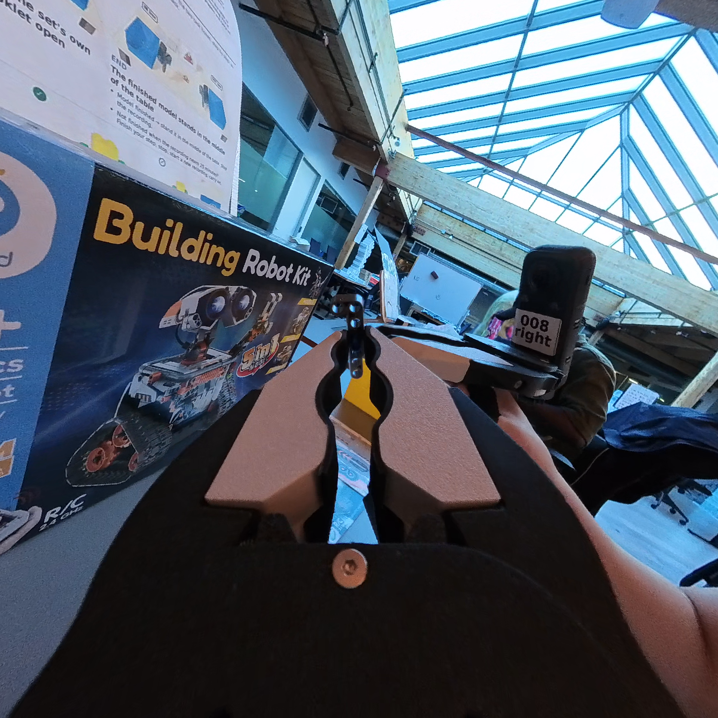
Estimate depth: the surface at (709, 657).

approximately 23.0 centimeters

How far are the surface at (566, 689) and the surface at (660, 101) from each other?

approximately 707.6 centimeters

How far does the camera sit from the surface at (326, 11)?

approximately 337.5 centimeters

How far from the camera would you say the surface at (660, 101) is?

approximately 429.4 centimeters

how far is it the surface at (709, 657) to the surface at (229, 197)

approximately 60.1 centimeters

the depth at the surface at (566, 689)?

approximately 3.9 centimeters

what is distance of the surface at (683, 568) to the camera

approximately 257.3 centimeters

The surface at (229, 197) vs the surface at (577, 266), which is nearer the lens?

the surface at (577, 266)

